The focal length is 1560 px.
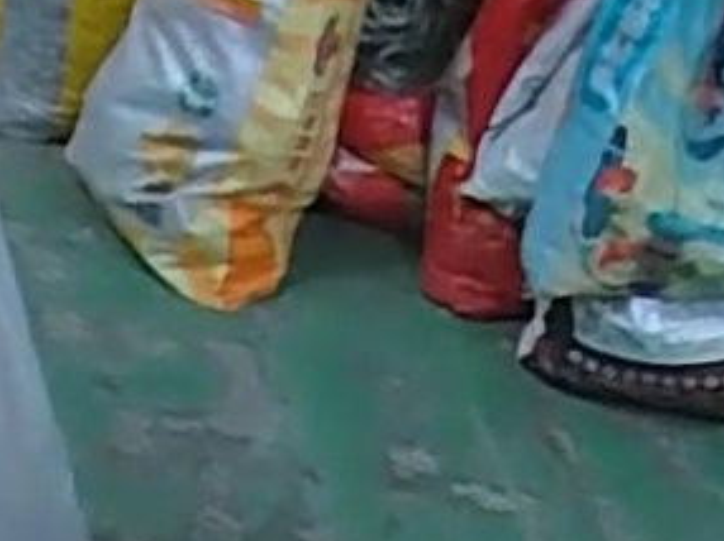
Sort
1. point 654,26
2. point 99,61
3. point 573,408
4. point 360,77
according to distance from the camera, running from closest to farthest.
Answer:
point 654,26
point 573,408
point 360,77
point 99,61

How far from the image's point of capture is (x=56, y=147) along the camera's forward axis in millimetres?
2116

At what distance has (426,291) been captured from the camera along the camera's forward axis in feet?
5.844

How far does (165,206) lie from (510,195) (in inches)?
15.37

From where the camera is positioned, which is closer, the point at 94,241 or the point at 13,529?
the point at 13,529

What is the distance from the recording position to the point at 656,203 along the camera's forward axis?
1.465m

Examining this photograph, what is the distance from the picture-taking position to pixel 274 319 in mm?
1738

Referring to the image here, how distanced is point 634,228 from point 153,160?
0.628 metres

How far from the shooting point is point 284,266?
1.818m

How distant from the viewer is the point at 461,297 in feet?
5.793

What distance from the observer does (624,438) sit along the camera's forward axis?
1.586m

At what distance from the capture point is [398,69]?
1.882m

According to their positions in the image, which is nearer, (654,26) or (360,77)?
(654,26)

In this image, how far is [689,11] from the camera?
1440mm

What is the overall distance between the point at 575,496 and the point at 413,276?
369mm

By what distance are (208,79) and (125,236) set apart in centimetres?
22.5

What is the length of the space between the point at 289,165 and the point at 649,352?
1.510 feet

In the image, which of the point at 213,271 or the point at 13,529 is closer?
the point at 13,529

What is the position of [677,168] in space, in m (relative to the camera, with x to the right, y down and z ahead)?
(0.303, -0.098, 1.502)

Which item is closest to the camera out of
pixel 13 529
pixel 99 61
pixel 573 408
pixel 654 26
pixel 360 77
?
pixel 13 529

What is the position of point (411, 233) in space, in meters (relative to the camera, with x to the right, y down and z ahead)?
(0.056, -0.042, 1.786)

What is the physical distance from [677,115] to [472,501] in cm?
42.2

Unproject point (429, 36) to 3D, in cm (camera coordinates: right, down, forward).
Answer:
(7.9, -27.4, 184.3)
